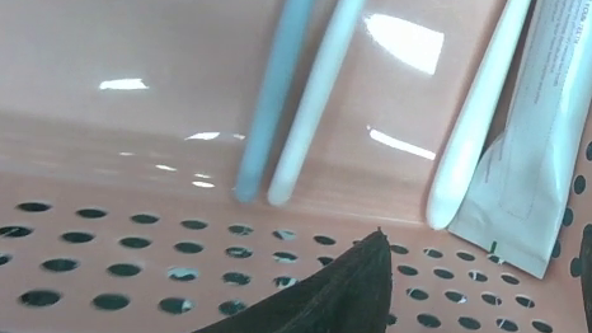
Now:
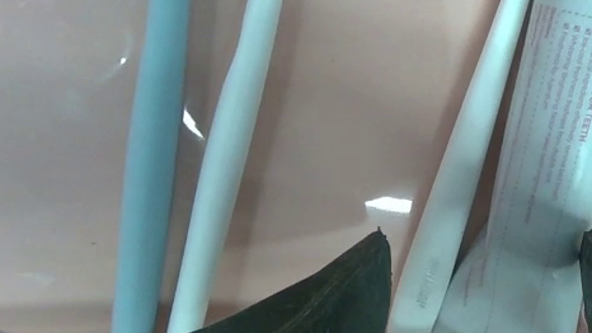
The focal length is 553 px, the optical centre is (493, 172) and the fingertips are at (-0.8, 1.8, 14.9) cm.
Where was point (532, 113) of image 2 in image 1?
[544, 25]
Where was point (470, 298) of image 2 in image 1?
[491, 174]
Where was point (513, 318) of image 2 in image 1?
[521, 188]
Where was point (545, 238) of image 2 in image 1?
[548, 116]
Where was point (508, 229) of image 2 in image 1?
[523, 110]
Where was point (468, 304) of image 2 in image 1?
[488, 180]
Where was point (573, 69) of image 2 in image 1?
out of view
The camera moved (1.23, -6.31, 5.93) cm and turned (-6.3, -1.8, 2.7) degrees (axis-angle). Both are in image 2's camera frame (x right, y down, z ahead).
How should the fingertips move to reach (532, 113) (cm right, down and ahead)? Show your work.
Match in image 1: (544, 25)
Lens distortion: small
Corrected for the turn = (544, 25) rotated by (6.3, 1.8, -2.7) degrees = (555, -46)
Disparity in y = -46 − 113 = -159 px
Pixels from centre = -46 − 172 = -218 px
Depth = (focal length × move down − pixels from centre × move ahead) ÷ disparity = (553 × (-6.31) − (-218) × 5.93) ÷ (-159) = (-3489.43 − (-1292.74)) ÷ (-159) = -2196.69 ÷ (-159) = 13.8 cm
Right of the camera = (x − centre x) × depth ÷ focal length = (532 − 493) × 13.8 ÷ 553 = 1.0 cm
Down from the camera = (y − centre y) × depth ÷ focal length = (113 − 172) × 13.8 ÷ 553 = -1.5 cm
Offset = (right, down, depth) − fingertips = (1.0, -1.5, 13.8) − (-0.8, 1.8, 14.9) = (1.8, -3.3, -1.1) cm
If I closed now, would that point be between the fingertips? no
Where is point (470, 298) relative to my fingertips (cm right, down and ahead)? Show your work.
Match in image 1: (491, 174)
Lens distortion: small
Corrected for the turn = (491, 174) rotated by (6.3, 1.8, -2.7) degrees = (507, 113)
Disparity in y = 113 − 298 = -185 px
Pixels from centre = 113 − 172 = -59 px
Depth = (focal length × move down − pixels from centre × move ahead) ÷ disparity = (553 × (-6.31) − (-59) × 5.93) ÷ (-185) = (-3489.43 − (-349.87)) ÷ (-185) = -3139.56 ÷ (-185) = 17.0 cm
Right of the camera = (x − centre x) × depth ÷ focal length = (470 − 493) × 17.0 ÷ 553 = -0.7 cm
Down from the camera = (y − centre y) × depth ÷ focal length = (298 − 172) × 17.0 ÷ 553 = 3.9 cm
Offset = (right, down, depth) − fingertips = (-0.7, 3.9, 17.0) − (-0.8, 1.8, 14.9) = (0.1, 2.1, 2.1) cm
If I closed now, would that point be between the fingertips? no
